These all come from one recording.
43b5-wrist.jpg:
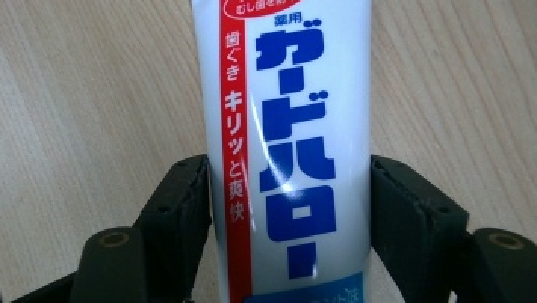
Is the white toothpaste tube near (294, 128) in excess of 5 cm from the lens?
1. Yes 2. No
1
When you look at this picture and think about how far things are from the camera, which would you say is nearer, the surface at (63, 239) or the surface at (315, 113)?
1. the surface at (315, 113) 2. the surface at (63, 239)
1
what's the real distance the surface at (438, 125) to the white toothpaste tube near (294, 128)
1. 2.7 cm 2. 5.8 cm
2
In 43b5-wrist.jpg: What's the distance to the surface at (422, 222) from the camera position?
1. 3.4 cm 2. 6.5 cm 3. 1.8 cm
2
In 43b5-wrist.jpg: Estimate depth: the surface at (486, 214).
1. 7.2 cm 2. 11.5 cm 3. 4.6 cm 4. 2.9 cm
2
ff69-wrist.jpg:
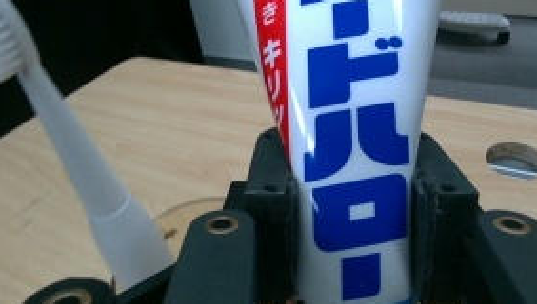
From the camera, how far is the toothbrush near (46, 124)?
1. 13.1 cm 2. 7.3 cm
1
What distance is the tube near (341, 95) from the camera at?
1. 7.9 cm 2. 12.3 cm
1
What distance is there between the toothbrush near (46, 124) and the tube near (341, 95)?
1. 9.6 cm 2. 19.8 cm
1
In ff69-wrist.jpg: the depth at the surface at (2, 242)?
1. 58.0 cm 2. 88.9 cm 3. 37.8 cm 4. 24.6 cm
3
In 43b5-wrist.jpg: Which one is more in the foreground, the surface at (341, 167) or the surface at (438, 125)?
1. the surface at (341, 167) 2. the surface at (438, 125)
1
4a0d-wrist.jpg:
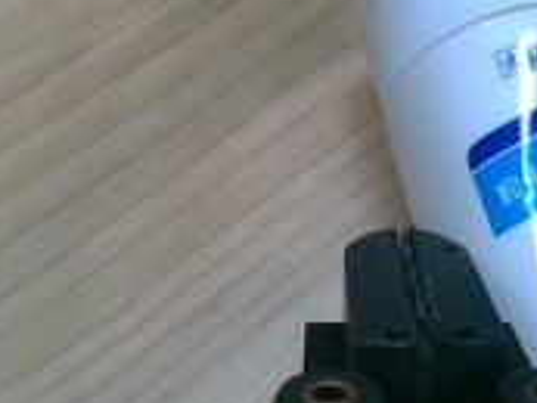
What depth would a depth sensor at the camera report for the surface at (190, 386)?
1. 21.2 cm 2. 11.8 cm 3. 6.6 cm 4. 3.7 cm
2
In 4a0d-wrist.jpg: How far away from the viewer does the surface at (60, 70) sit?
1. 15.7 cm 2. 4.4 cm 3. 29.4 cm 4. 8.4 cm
1
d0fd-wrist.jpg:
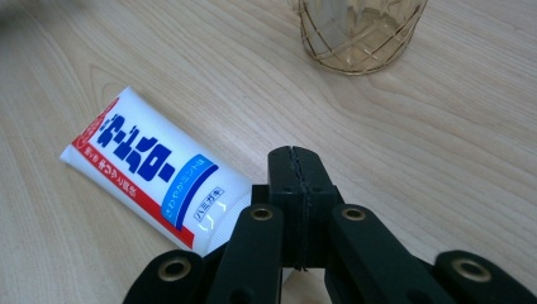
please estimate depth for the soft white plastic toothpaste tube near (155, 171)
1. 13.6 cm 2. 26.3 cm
1
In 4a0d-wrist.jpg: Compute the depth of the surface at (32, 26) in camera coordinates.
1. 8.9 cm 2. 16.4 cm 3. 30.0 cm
2
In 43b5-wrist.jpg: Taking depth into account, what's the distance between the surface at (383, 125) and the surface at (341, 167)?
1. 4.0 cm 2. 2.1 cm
1
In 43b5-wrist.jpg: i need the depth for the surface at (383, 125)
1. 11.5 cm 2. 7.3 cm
1
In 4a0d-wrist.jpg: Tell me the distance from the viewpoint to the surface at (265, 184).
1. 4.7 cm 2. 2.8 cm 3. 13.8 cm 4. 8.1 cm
3
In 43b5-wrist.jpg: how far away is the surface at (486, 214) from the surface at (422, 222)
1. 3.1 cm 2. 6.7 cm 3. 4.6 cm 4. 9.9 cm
2
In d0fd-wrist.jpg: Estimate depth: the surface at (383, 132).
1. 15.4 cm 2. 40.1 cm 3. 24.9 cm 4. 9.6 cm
1
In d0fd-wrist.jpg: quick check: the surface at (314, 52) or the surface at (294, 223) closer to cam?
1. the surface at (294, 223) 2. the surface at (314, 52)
1
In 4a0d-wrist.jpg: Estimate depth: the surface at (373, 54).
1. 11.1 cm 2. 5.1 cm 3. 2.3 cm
1
